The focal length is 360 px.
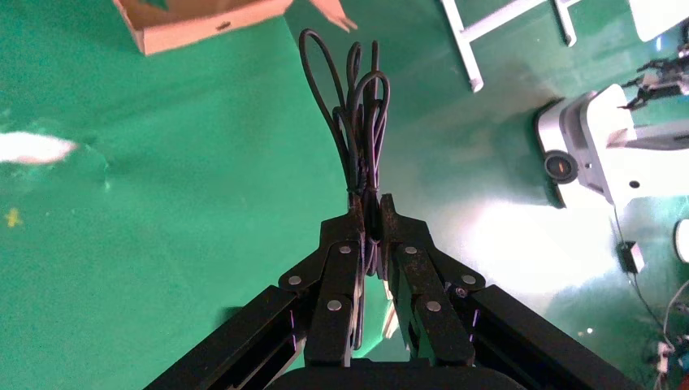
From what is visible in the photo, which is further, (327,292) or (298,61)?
(298,61)

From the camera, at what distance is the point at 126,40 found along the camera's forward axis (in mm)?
361

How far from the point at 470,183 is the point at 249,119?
1.429ft

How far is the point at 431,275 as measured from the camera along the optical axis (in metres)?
0.100

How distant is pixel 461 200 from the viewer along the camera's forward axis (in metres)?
0.659

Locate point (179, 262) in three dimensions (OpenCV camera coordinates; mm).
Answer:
(-180, 68, 378)

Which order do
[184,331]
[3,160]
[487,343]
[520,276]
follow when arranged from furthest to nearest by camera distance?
[520,276] → [184,331] → [3,160] → [487,343]

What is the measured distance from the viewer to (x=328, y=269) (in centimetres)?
10.5

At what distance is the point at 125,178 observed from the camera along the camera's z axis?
356 mm

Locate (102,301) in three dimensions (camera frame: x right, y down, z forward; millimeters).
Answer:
(-239, 101, 344)

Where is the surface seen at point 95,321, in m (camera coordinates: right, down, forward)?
(-0.244, 0.119, 0.341)

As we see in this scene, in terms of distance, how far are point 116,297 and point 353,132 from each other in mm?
329

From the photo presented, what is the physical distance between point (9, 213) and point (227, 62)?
25.4 centimetres

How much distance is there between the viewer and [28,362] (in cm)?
31.6

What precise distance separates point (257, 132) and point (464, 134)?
413 mm

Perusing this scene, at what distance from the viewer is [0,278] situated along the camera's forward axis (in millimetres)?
308

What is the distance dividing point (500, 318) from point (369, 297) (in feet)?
1.362

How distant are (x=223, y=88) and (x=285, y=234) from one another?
186mm

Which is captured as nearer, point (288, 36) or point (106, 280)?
point (106, 280)

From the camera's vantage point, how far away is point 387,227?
5.16 inches

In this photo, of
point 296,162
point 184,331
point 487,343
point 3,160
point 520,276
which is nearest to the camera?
point 487,343

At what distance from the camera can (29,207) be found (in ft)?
1.044

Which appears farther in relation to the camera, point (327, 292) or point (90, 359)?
point (90, 359)
